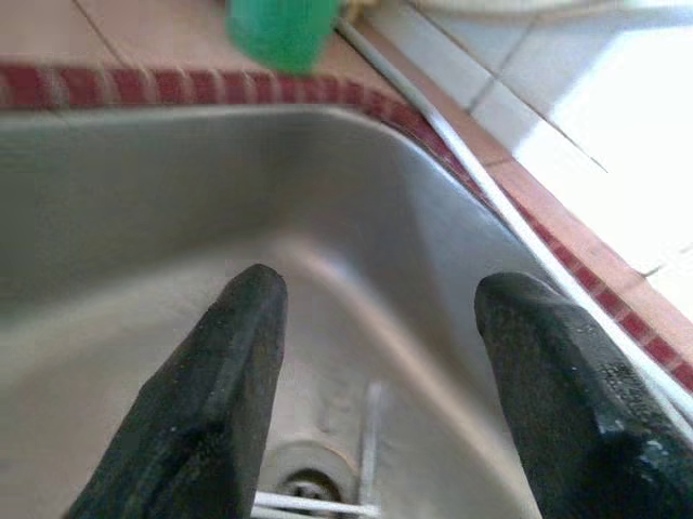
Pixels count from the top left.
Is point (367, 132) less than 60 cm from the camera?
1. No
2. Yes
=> 2
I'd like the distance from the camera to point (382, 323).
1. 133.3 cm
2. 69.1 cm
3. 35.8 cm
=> 3
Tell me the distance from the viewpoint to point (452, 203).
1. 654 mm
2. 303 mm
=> 2
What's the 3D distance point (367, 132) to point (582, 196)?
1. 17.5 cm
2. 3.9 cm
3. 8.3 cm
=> 1
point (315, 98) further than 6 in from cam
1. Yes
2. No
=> 1
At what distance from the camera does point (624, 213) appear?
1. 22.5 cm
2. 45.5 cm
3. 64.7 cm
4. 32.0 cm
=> 4
